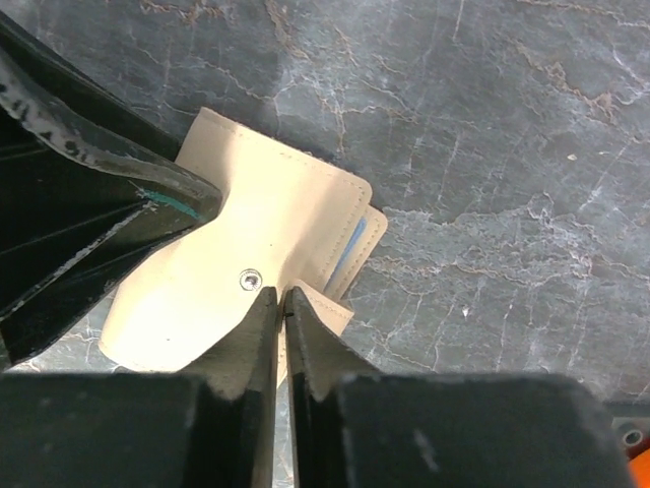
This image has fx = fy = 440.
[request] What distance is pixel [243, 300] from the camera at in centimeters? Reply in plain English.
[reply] Depth: 16.5 cm.
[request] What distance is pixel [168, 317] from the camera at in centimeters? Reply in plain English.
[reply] Depth: 16.6 cm.
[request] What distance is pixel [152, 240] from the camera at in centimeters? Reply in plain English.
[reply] Depth: 13.5 cm.
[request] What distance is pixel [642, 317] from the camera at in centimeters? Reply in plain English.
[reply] Depth: 21.1 cm.
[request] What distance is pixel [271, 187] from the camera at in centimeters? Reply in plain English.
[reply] Depth: 15.4 cm.
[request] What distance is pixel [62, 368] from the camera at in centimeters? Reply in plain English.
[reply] Depth: 18.6 cm.
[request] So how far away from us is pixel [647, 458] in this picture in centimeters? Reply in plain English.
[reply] It's about 21.5 cm away.
